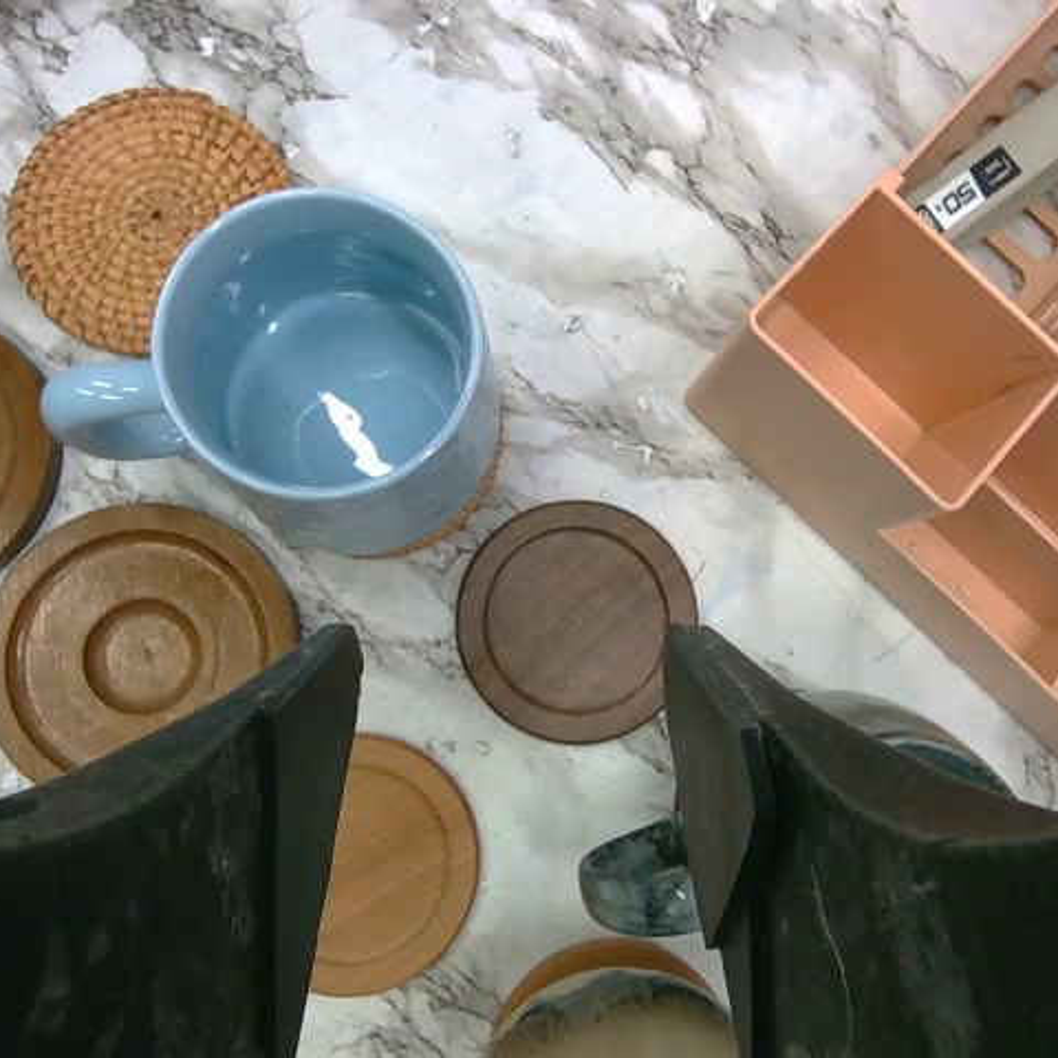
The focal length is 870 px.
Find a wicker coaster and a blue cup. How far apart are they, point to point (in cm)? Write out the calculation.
Wicker coaster: pixel (142, 166), depth ≈ 32.9 cm
Blue cup: pixel (318, 364), depth ≈ 31.8 cm
Offset in the image plane ≈ 10.6 cm
Depth offset = 32.9 − 31.8 = 1.1 cm
Total distance = √(offset in the image plane² + depth offset²) = √(10.6² + 1.1²) = 10.7 cm
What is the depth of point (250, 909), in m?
0.09
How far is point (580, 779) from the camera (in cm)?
32.0
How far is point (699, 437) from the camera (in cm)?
34.0
